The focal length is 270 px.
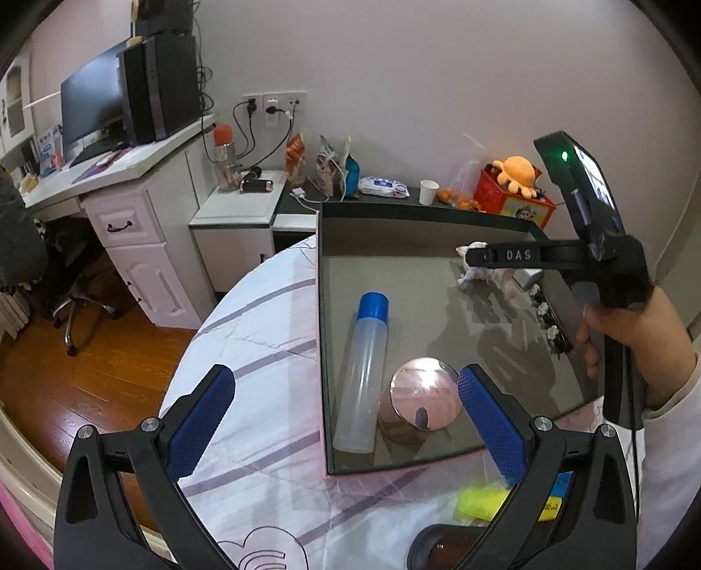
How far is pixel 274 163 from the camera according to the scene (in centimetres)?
101.9

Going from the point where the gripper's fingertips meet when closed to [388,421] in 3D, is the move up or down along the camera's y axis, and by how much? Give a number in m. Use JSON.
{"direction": "down", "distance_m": 0.044}

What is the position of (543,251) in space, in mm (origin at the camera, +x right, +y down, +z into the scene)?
(126, -23, 135)

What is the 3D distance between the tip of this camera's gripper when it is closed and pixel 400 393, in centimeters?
3.9

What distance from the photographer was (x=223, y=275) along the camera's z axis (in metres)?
0.97

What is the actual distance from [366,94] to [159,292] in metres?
1.05

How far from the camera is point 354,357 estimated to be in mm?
185

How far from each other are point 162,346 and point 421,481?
1.14 metres

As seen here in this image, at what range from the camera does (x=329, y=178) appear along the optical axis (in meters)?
0.94

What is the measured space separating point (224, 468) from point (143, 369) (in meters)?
1.05

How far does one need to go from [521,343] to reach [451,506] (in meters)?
0.17

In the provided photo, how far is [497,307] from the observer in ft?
0.83

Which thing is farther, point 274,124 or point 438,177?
point 438,177

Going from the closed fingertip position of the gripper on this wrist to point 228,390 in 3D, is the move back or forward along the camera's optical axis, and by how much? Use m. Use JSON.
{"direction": "back", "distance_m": 0.030}

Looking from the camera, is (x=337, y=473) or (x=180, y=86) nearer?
(x=337, y=473)

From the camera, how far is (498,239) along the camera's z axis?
0.30m

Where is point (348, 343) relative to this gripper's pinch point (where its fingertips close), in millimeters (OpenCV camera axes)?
(4, 9, 84)

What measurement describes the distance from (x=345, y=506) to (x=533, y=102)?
1.38m

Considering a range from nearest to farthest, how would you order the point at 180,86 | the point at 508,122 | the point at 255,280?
the point at 255,280, the point at 180,86, the point at 508,122

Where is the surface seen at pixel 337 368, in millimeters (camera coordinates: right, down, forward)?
(-5, 60, 198)

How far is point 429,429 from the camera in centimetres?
12.4

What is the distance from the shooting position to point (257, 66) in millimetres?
716

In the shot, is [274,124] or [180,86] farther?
[274,124]

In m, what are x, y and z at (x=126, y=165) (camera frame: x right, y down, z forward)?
(-0.567, -0.321, 0.478)

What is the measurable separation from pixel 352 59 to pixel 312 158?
446 mm

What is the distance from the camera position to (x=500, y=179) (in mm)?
887

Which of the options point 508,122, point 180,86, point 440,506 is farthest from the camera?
point 508,122
